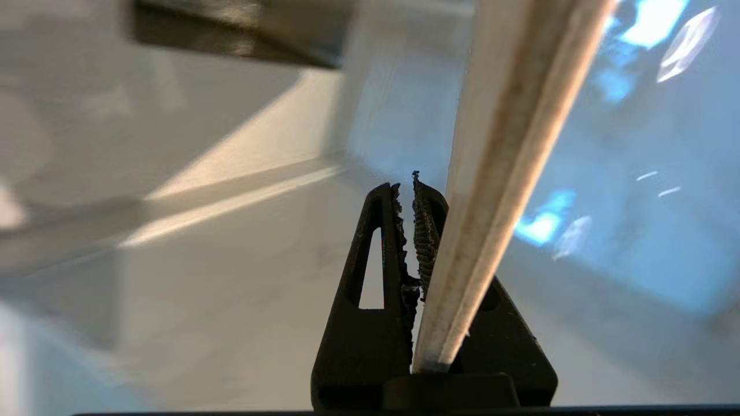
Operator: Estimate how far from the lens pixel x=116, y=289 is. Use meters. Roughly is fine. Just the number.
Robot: 0.31
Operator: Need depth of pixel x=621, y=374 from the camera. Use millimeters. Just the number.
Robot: 428
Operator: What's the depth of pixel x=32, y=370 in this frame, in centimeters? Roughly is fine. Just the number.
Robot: 28
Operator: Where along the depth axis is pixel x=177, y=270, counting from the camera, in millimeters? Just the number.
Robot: 350
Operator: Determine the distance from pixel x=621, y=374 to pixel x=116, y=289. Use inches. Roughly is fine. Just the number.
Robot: 21
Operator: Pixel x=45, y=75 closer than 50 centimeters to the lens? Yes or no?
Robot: yes
